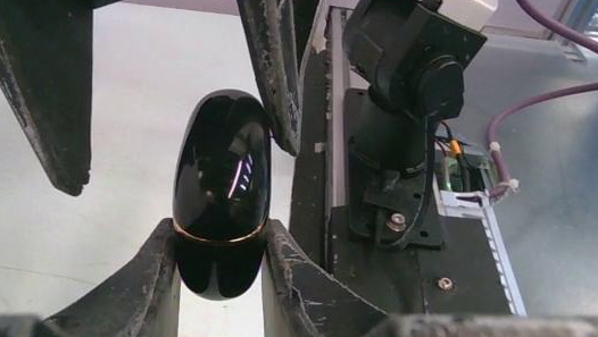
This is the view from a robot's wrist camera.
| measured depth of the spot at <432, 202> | 402 millimeters |
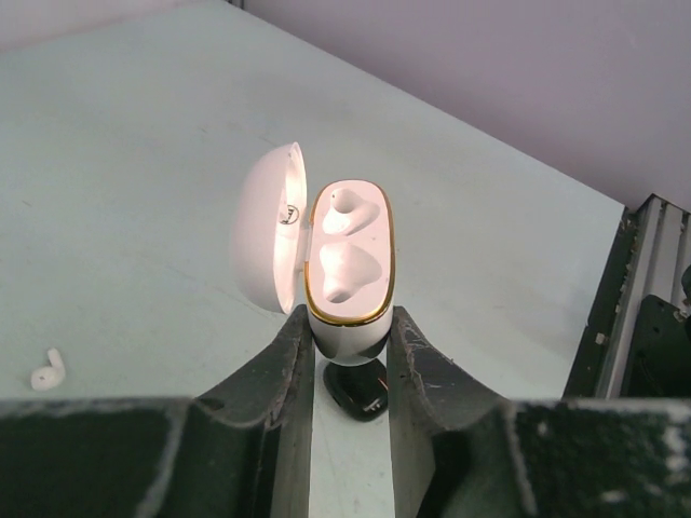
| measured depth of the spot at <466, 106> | 684 millimeters |
